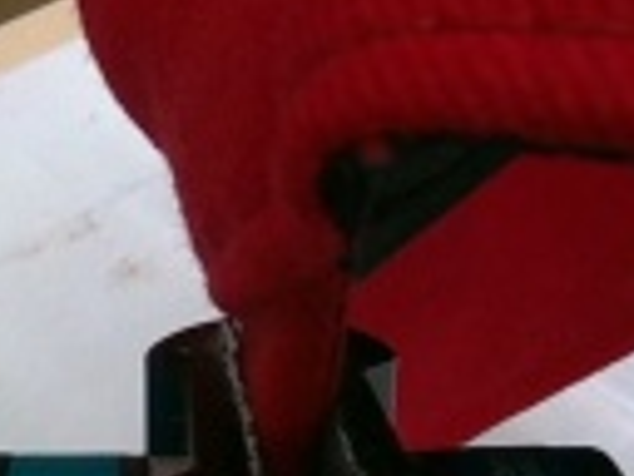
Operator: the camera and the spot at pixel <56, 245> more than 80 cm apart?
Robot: No.
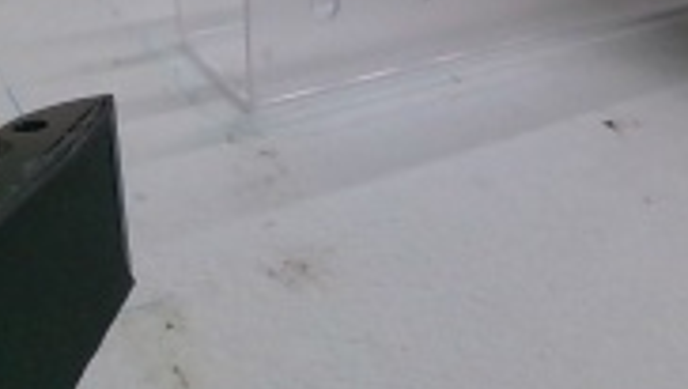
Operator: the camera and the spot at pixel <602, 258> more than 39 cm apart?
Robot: No.
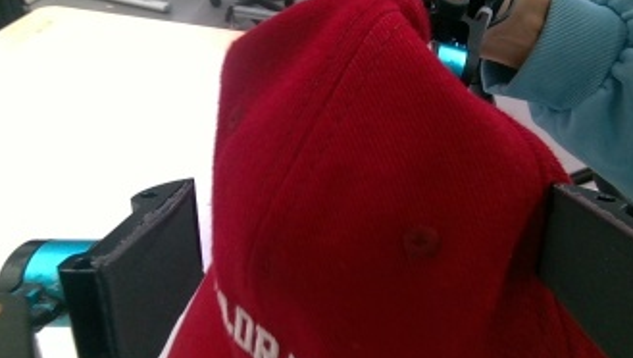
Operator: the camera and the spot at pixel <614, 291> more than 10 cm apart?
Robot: No.
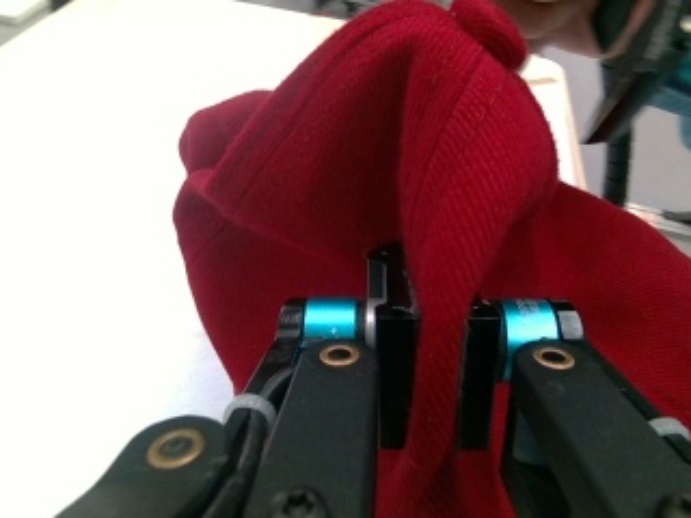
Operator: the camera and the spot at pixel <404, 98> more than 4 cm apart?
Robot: Yes.
